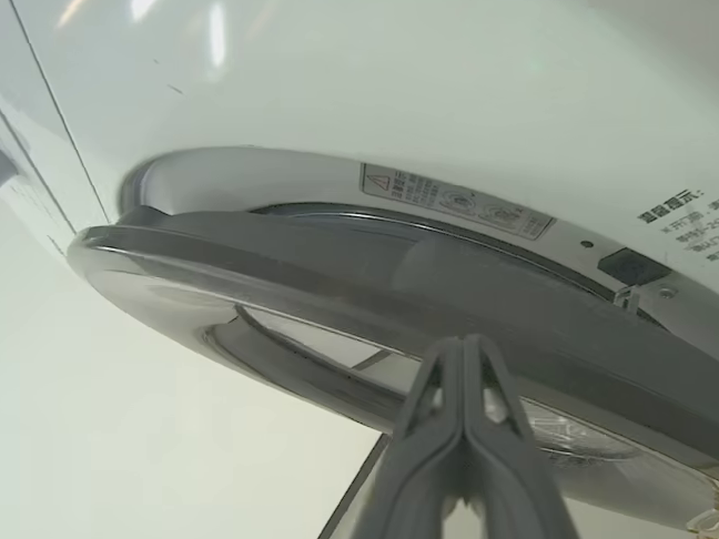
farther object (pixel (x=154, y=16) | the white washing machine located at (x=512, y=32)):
pixel (x=154, y=16)
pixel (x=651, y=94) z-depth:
0.12 meters
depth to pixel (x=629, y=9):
0.11 meters
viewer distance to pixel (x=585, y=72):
0.13 meters
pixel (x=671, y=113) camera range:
0.13 meters
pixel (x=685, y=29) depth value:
0.11 meters
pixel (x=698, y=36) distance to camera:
0.11 meters
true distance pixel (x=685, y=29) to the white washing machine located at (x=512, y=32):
0.04 meters
